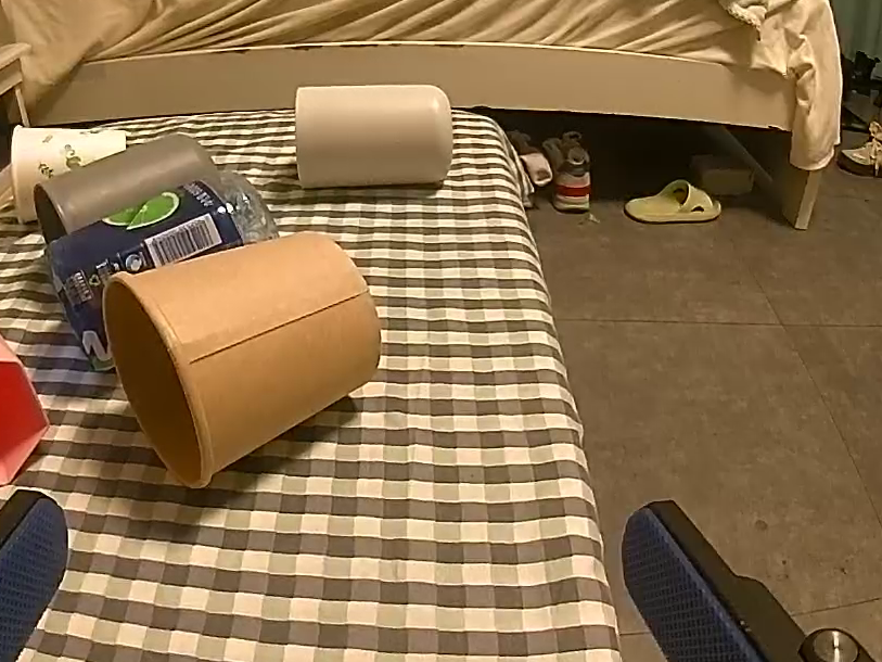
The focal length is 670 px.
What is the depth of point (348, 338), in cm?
25.8
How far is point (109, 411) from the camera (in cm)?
30.0
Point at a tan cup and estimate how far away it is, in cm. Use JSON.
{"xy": [230, 347], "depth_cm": 22.6}
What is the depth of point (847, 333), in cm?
104.8
